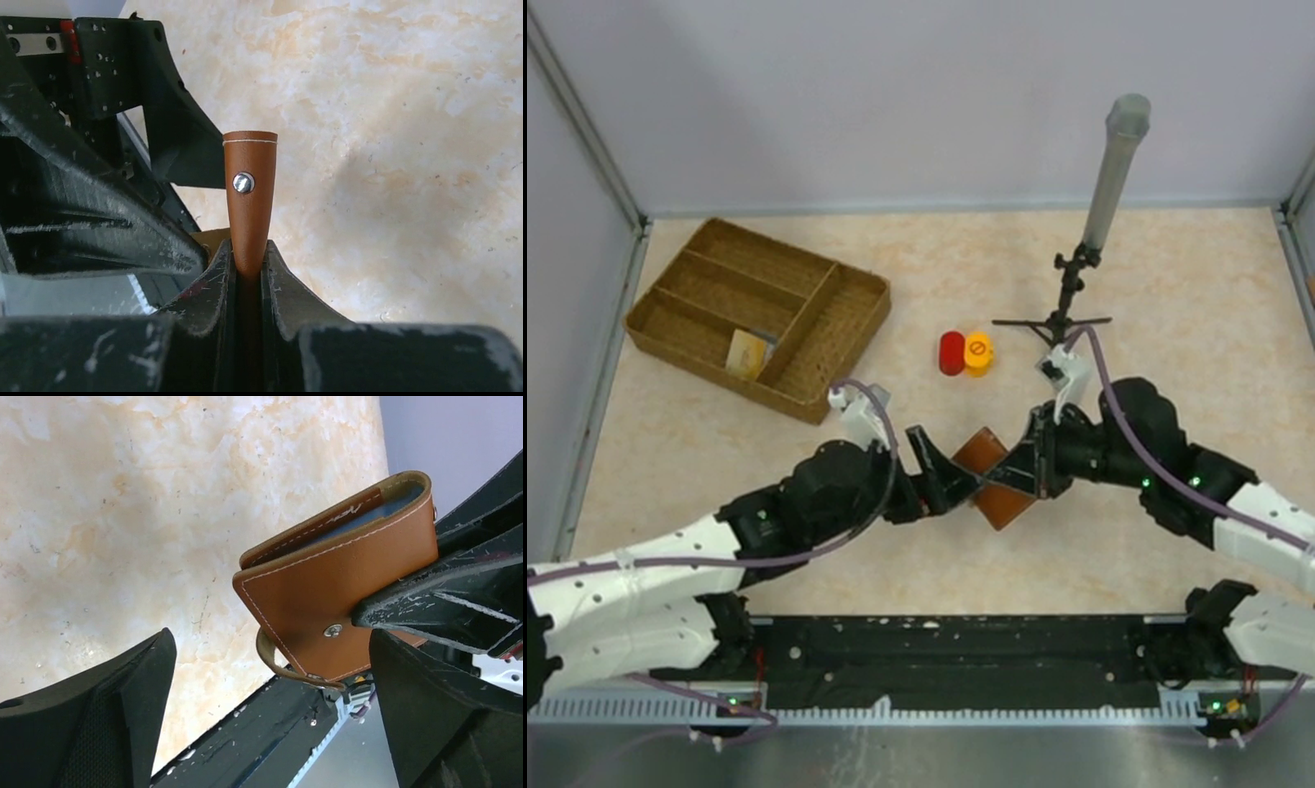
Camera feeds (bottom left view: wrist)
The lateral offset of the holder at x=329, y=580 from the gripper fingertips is 0.022 meters to the right.
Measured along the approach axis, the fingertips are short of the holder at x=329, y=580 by 0.008 meters.
